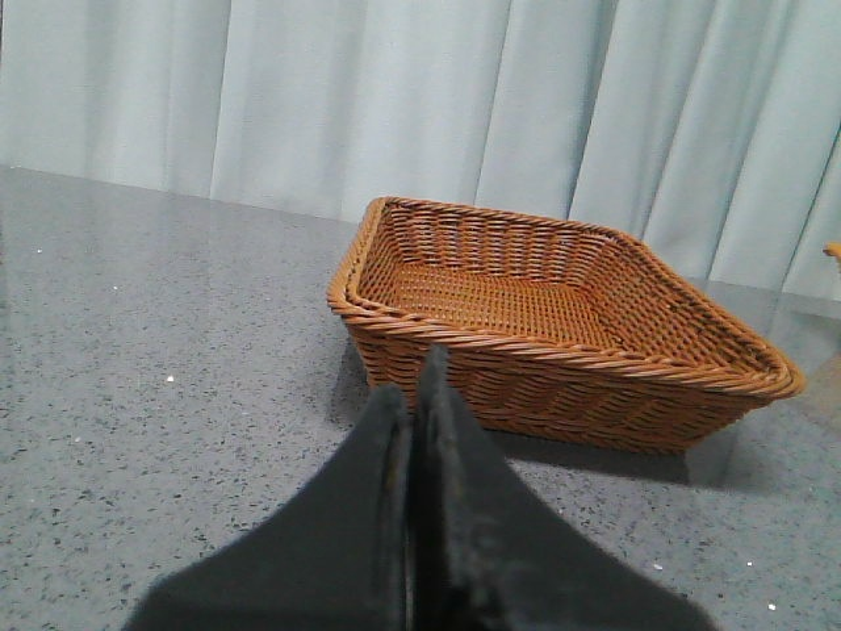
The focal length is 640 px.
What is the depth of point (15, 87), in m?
0.742
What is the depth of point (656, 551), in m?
0.276
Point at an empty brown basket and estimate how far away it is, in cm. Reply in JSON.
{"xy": [552, 322], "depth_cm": 50.4}
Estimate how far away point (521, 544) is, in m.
0.068
